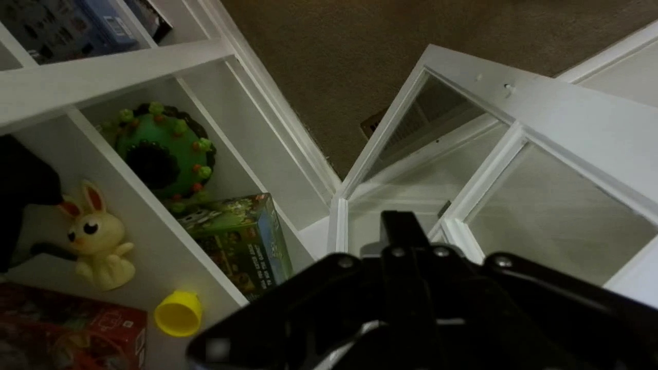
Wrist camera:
As far as I can tell, pixel 568,165 is 29.4 cm from the camera.
As far as I can tell, pixel 567,55 is 99.4 cm from the camera.
The range from the camera to pixel 273,215 is 74.0 cm.
Seen from the camera, pixel 230,346 lies at a depth of 8.6 cm.
Comparing pixel 29,348 and pixel 320,164, the more distant object is pixel 320,164.
